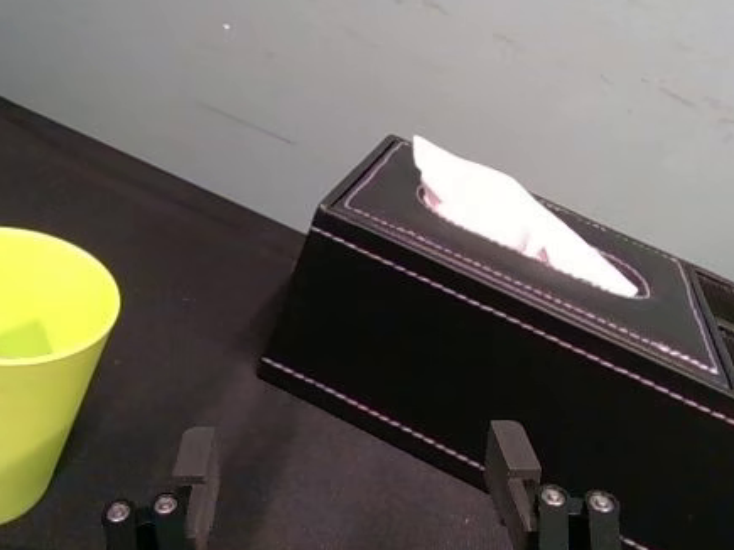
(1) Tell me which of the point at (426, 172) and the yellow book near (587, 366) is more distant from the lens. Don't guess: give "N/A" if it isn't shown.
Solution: N/A
(2) Please tell me the depth of the point at (264, 473) as seen from the camera.
Solution: 27.1 cm.
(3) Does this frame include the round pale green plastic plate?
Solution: No.
(4) The black leather tissue box near (555, 348) is how far from the camera? Don't guess: give "N/A" if it isn't shown.
Solution: 26.7 cm.
